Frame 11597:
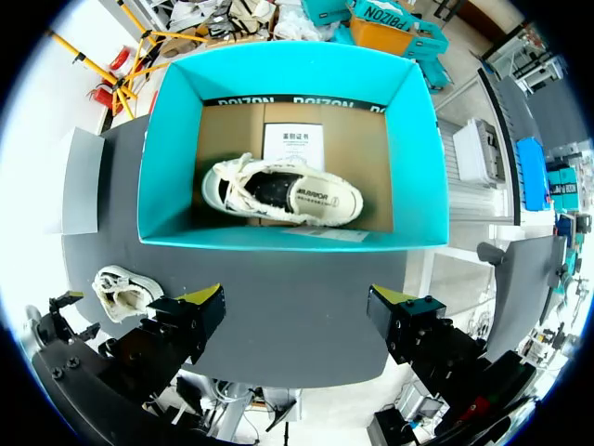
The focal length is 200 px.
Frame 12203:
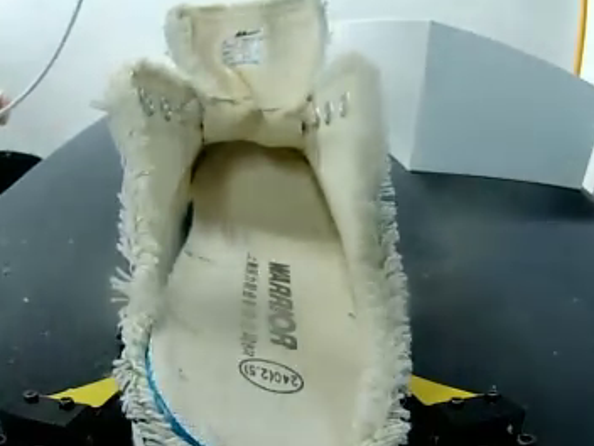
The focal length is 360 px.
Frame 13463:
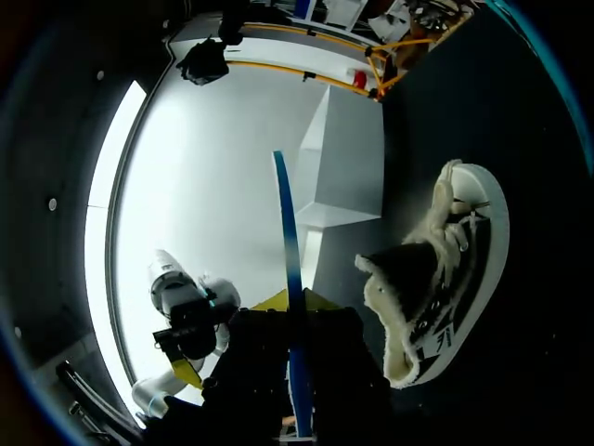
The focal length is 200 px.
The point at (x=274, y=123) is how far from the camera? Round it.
Approx. 1.59 m.
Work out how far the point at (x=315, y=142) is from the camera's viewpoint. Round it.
Approx. 0.67 m.
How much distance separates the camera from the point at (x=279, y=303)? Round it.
Approx. 0.09 m.
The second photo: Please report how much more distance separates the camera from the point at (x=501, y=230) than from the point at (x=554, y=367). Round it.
Approx. 0.11 m.
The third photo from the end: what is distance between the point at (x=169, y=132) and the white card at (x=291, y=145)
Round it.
Approx. 0.22 m.
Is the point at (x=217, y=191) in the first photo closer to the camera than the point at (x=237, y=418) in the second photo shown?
No.
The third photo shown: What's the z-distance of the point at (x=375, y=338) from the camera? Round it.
Approx. 0.28 m.
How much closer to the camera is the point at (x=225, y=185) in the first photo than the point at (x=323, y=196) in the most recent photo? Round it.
0.06 m.
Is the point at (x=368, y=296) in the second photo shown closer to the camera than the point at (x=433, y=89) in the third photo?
Yes.
